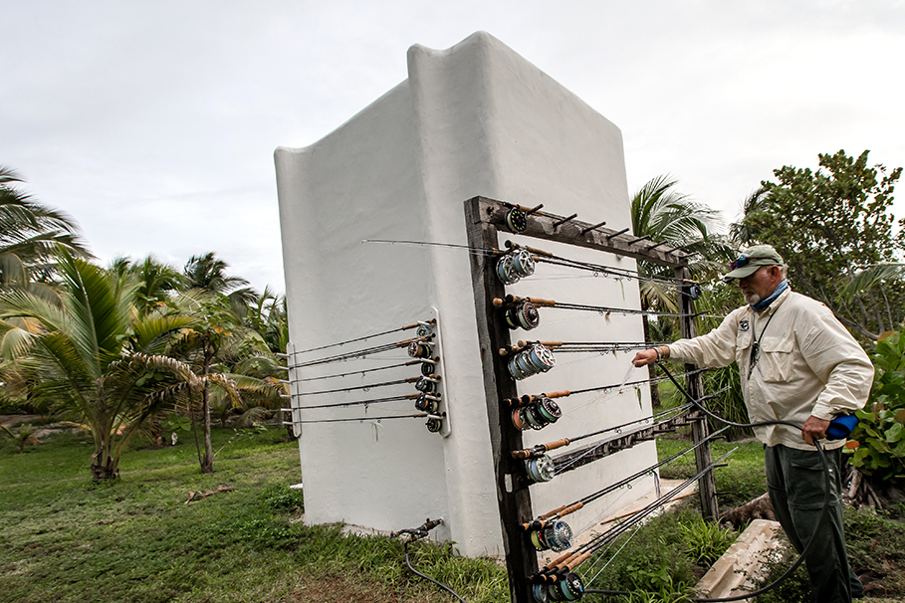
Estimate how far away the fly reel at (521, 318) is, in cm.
268.2
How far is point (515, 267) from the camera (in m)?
2.652
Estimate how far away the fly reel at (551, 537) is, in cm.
258.8
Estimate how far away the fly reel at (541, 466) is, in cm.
259.8
